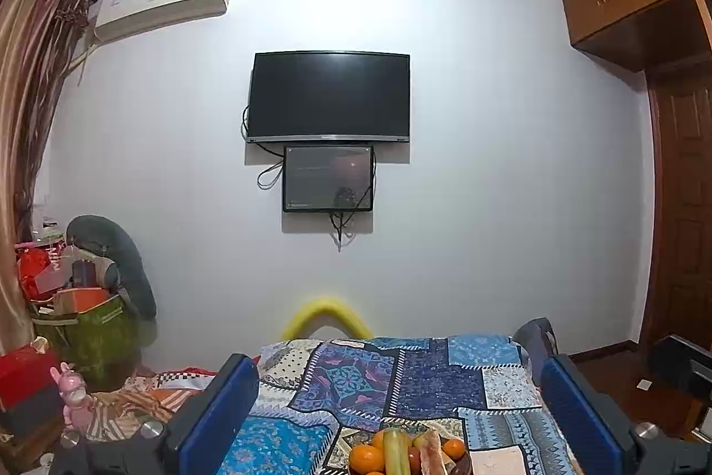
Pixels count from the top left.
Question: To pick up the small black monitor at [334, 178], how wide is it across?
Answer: 15.5 inches

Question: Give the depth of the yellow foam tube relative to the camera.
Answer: 62.0 inches

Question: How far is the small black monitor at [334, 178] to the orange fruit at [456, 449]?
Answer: 47.1 inches

